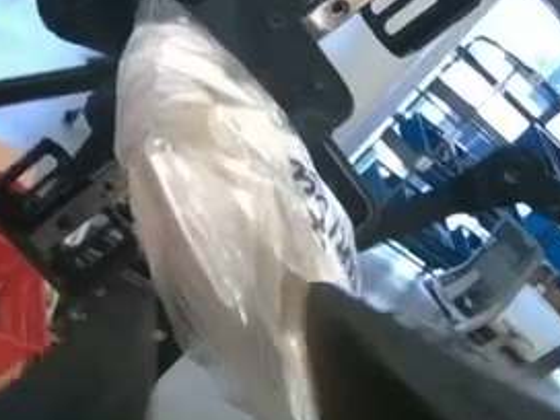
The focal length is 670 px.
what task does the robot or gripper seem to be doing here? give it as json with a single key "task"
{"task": "holding or picking up a clear plastic bag with something whitish inside"}
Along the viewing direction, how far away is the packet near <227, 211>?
It's 0.4 feet away.
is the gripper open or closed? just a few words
looks closed around something
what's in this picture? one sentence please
a close-up from a gripper camera of a clear plastic bag with pale contents and dark handwriting on it, with black equipment around it, something red at the left and blue things on racks in the background.
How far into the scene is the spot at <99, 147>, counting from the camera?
About 0.8 feet from the camera.
